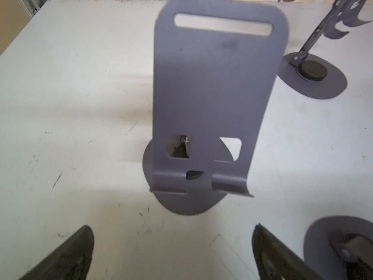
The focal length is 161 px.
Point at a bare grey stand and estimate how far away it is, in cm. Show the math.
Location: (213, 99)
Edges: (153, 103), (264, 112)
Span in the image = √((264 - 153)² + (112 - 103)²) = 111 px
True span ≈ 5.5 cm
Distance = focal length · true span / span in the image = 161 · 5.5 / 111 = 8.0 cm
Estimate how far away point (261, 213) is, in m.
0.133
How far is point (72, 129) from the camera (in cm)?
17.0
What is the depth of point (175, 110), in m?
0.079
